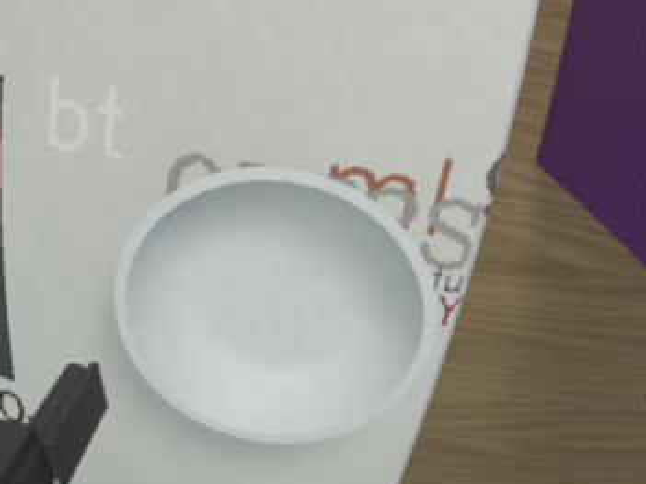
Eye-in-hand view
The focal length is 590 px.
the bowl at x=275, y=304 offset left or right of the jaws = Left by 1.0 in
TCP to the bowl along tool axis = 2.0 in
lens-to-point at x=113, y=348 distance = 6.3 in
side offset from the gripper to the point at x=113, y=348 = Left by 2.9 in
